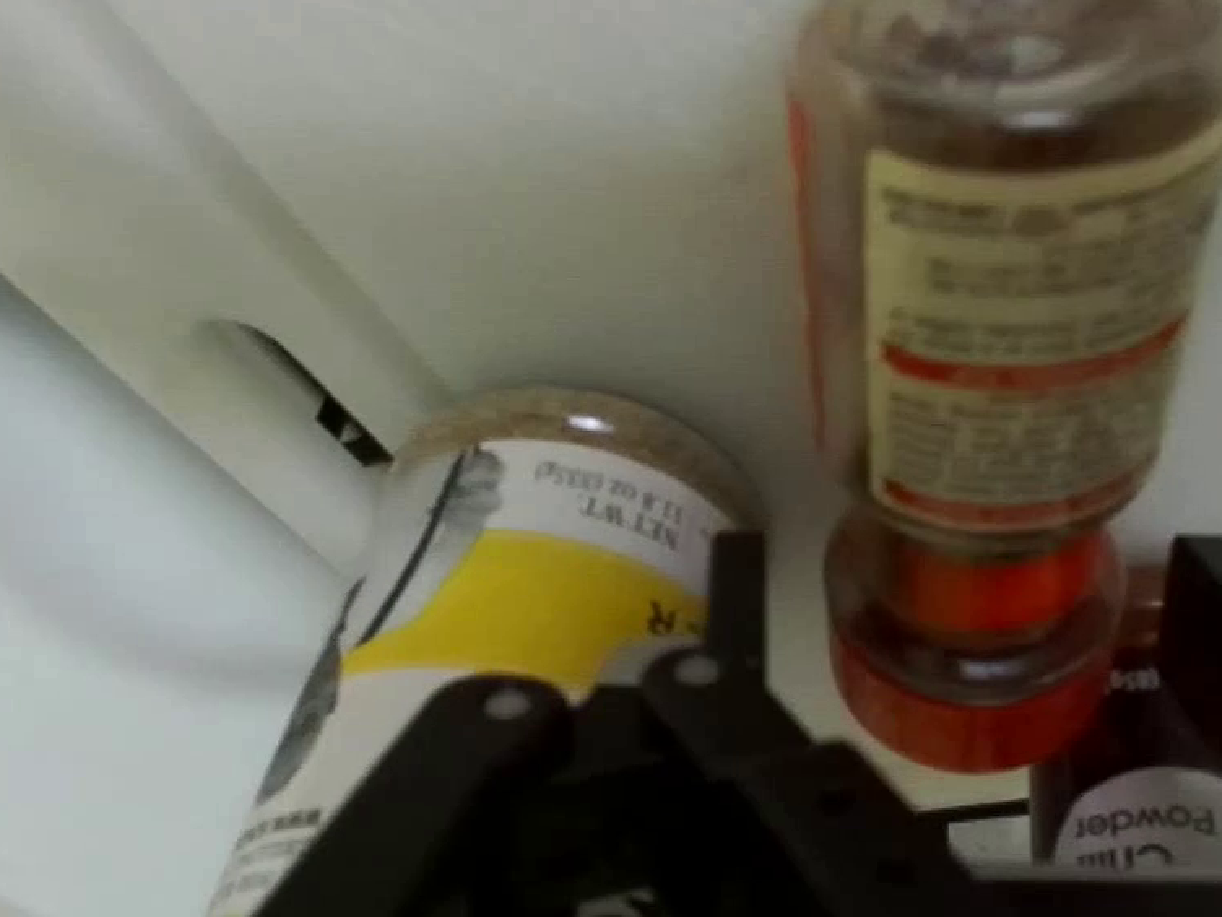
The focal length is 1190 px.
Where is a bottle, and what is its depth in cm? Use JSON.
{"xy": [1021, 57], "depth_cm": 10.9}
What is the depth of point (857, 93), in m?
0.110
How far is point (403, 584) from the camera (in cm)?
16.3
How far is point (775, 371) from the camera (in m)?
0.181
